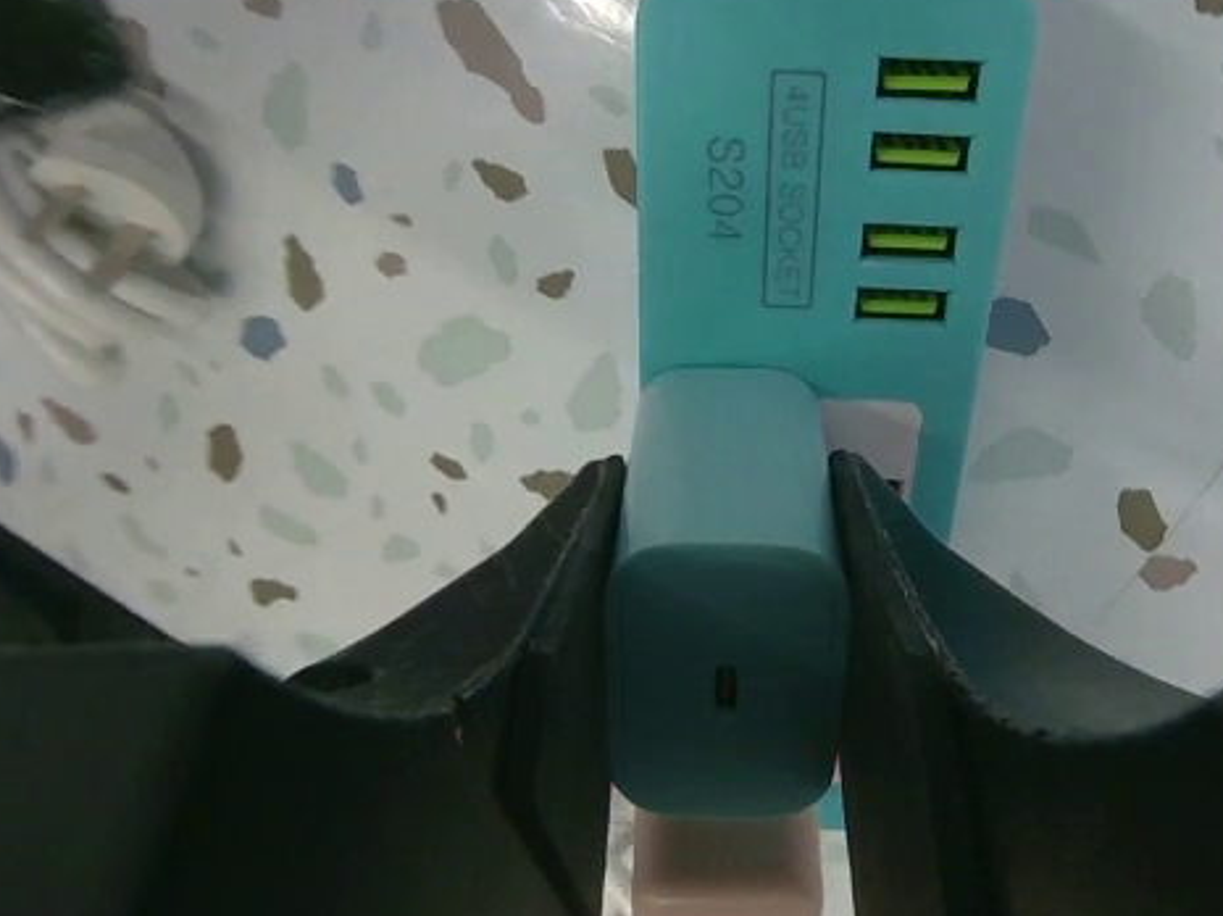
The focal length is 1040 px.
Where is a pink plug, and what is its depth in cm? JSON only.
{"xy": [729, 906], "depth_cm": 14.1}
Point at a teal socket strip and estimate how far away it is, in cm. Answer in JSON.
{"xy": [835, 130], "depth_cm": 12.8}
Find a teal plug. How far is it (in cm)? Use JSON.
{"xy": [716, 617], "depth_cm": 11.4}
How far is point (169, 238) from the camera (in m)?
0.24
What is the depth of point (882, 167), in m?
0.13
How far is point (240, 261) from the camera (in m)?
0.26
